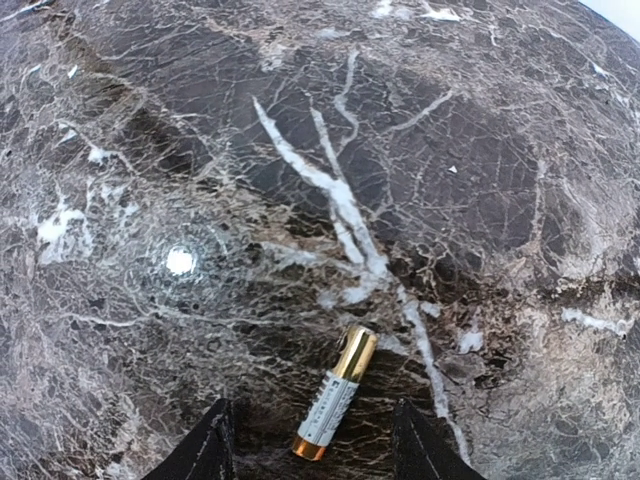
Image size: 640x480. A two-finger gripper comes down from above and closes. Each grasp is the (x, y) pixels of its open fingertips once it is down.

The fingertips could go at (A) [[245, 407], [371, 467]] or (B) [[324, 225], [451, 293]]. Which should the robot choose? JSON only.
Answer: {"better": "A", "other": "misses"}

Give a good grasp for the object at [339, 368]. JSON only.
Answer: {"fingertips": [[265, 393], [381, 429]]}

